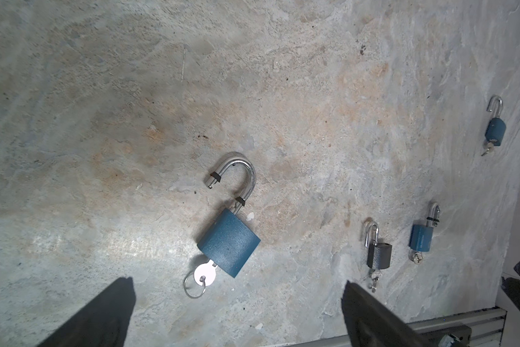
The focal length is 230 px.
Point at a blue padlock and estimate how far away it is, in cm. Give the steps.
Position in the image: (421, 231)
Edge pixels: (413, 260), (432, 202)
Span in pixels = sqrt((432 - 413)^2 + (260 - 202)^2) = 61 px
Real span: about 8.8 cm
Distance = focal length * real span / span in pixels = 230 * 8.8 / 61 = 33.2 cm
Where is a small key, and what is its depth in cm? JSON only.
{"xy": [206, 270], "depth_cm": 19.2}
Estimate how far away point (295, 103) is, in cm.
22.7
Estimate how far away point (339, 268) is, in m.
0.279
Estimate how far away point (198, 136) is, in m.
0.187
